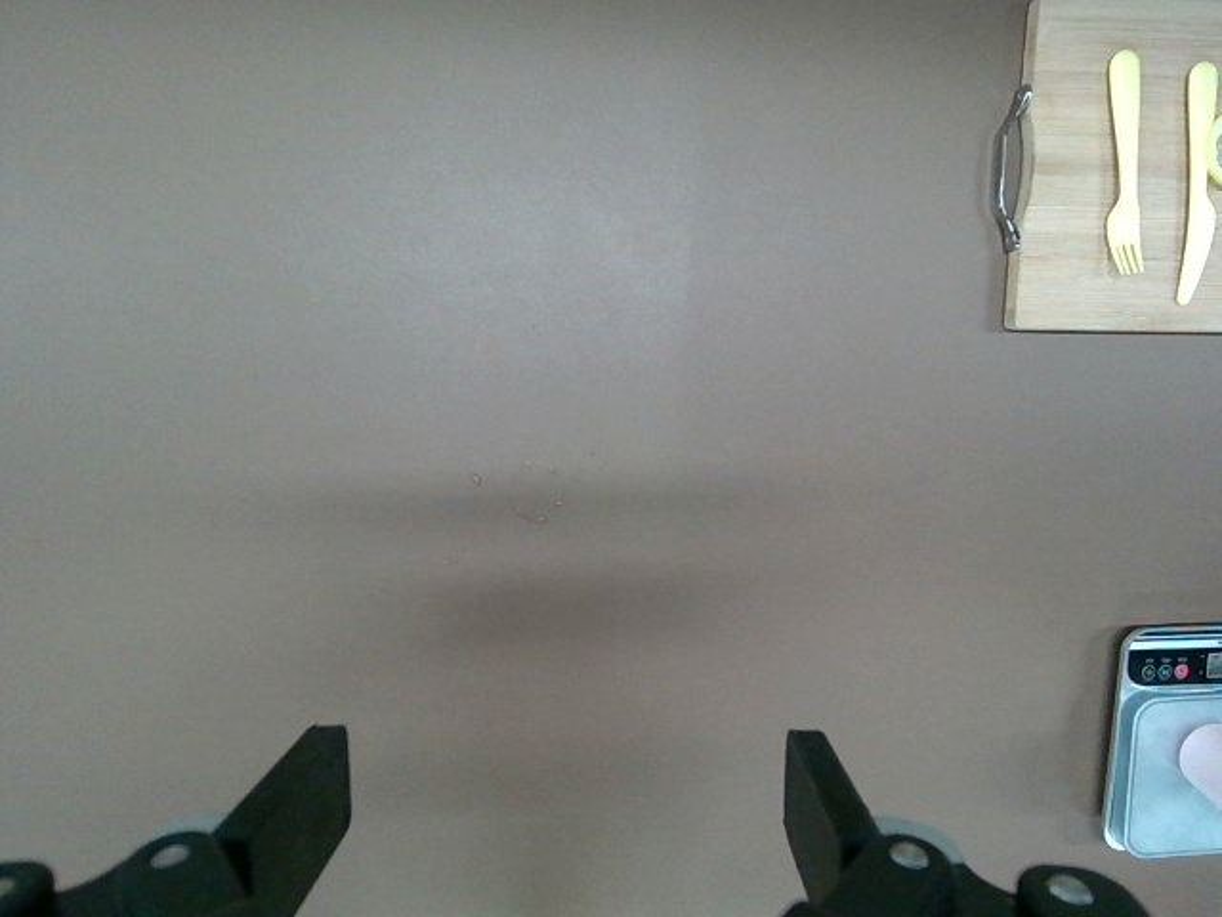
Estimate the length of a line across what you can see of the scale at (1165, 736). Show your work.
Real size ≈ 20.1 cm
Edges: (1161, 625), (1161, 856)
Size in pixels = 856 − 625 = 231 px
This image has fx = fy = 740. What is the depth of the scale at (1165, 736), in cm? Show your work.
Depth = focal length × real size / size in pixels = 740 × 20.1 / 231 = 64.4 cm
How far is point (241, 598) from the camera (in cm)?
56.3
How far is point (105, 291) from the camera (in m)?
0.52
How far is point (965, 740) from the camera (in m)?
0.63
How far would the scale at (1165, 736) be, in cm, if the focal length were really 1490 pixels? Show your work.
Depth = focal length × real size / size in pixels = 1490 × 20.1 / 231 = 129.6 cm
